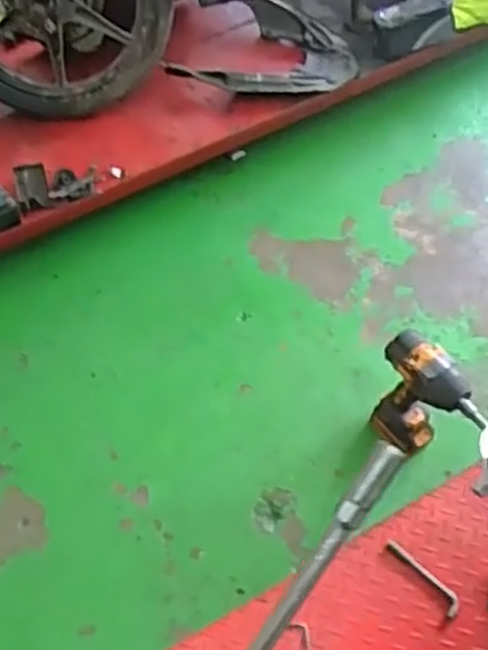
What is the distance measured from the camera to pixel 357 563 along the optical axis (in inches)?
46.94

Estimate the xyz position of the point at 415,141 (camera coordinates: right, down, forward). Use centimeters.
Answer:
(44.2, -47.5, 198.6)

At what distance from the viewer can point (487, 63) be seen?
211.5cm

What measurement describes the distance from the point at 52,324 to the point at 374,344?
0.698 meters

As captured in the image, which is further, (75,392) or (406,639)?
(75,392)

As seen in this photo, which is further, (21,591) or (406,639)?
(21,591)

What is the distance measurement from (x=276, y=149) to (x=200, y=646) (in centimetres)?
124.8

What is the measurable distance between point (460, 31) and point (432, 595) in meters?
1.387

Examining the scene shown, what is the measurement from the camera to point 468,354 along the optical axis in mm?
1606

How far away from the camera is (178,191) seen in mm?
1816

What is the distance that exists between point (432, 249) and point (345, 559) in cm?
84.7

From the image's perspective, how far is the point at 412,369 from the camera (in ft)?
4.224

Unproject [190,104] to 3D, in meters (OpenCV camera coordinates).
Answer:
(-0.129, -0.522, 1.785)

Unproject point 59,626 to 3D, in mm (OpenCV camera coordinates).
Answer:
(-327, 537, 1286)

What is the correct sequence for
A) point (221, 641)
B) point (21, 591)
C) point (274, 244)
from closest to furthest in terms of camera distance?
point (221, 641) < point (21, 591) < point (274, 244)

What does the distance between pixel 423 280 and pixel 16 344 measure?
915mm

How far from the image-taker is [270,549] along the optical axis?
1.365 metres

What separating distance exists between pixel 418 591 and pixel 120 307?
0.840 metres

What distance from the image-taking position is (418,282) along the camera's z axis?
5.627ft

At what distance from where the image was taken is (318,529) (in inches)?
54.55

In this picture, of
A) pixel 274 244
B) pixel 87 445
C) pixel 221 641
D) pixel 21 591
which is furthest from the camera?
pixel 274 244

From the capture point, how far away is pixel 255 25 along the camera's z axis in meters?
1.948

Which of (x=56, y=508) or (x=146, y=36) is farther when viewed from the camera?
(x=146, y=36)
